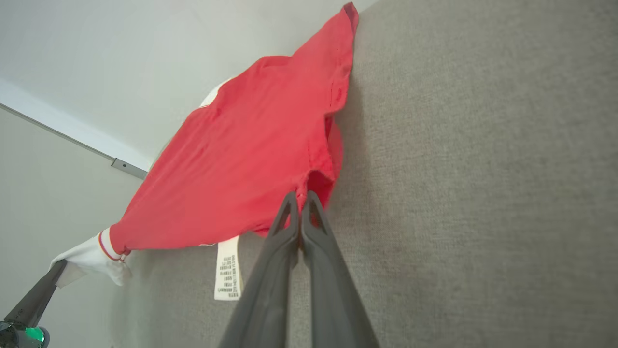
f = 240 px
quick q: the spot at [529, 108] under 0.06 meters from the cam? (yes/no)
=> no
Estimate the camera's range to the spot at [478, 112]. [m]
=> 0.131 meters
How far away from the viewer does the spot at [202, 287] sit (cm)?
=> 21.8 centimeters
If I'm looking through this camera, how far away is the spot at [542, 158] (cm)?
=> 10.4 centimeters
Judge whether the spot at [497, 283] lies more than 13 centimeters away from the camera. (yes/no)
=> no
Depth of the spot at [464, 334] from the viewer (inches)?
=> 3.7 inches
